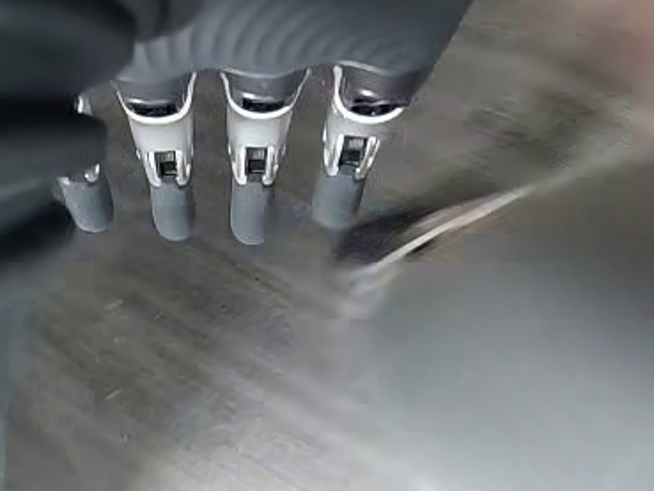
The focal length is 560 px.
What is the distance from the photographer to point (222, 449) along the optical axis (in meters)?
0.669

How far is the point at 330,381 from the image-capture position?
63.4 cm

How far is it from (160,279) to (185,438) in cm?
21.2

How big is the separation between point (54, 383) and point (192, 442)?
0.217 meters

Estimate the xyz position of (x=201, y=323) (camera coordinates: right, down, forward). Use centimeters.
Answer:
(-14.9, 9.2, 65.1)

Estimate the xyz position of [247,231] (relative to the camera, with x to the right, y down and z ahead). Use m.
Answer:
(-0.030, -0.005, 0.211)

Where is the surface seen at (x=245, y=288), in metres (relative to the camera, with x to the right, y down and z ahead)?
(-0.093, 0.048, 0.637)

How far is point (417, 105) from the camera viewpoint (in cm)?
59.0

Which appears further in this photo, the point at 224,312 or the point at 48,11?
the point at 224,312

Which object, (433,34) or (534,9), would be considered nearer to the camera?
(433,34)

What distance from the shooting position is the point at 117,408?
691 mm

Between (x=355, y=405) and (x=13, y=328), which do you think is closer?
(x=13, y=328)

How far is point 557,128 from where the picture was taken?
57.7 cm

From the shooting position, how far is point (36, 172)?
4.9cm

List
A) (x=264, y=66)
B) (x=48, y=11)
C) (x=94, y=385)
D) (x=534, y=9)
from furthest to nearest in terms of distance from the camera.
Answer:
(x=94, y=385) → (x=534, y=9) → (x=264, y=66) → (x=48, y=11)

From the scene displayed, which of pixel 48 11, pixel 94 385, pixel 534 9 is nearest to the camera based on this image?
pixel 48 11

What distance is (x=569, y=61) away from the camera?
570mm

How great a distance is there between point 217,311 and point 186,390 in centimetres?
11.6

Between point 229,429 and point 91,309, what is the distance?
23.7 centimetres

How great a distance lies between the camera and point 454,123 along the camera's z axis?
0.588 metres

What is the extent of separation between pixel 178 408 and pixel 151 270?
0.181m

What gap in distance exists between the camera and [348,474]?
0.644m
